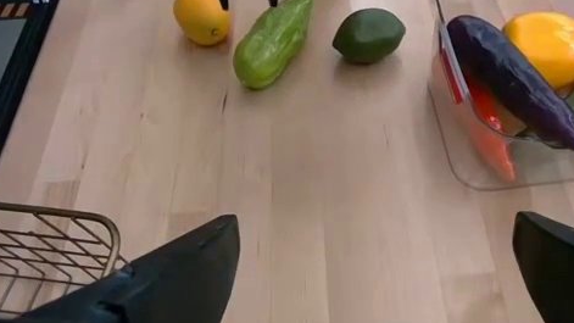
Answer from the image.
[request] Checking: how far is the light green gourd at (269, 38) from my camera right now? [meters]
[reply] The depth is 0.400 m.
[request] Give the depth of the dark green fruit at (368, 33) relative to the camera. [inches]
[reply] About 15.6 in from the camera.
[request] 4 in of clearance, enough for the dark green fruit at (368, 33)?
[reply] yes
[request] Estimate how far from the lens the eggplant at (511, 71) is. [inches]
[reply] About 12.3 in from the camera.
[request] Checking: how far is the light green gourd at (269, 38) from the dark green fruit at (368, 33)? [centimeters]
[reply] 10.0 cm or so.
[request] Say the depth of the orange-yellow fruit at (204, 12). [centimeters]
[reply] It's roughly 42.2 cm from the lens.
